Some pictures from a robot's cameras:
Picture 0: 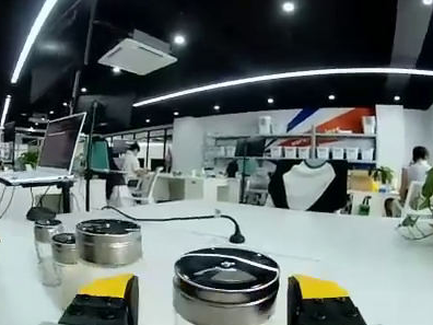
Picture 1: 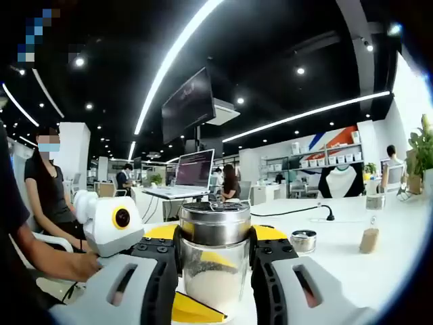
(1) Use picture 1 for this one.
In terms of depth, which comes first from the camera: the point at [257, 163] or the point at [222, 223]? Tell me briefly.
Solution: The point at [222, 223].
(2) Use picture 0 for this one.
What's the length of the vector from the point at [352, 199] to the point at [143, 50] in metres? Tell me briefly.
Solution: My estimate is 3.27 m.
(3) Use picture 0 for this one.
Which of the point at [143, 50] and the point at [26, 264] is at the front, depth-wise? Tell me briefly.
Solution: The point at [26, 264] is nearer.
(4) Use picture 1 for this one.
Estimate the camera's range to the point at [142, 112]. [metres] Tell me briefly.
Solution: It's roughly 2.94 m from the lens.
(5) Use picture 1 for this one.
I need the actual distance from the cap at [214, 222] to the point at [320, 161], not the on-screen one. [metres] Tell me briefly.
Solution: I'd say 5.13 m.
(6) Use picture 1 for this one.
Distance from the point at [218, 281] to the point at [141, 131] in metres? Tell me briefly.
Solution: Around 5.60 m.
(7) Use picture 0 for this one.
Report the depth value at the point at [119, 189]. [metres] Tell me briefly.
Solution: Estimated at 2.19 m.
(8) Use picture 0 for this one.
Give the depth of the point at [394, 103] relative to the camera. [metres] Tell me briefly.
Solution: Approximately 3.76 m.
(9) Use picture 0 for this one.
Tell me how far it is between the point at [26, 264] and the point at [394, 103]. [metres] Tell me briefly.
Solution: Around 5.60 m.
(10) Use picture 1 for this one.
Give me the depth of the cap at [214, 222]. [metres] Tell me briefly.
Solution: The depth is 0.08 m.
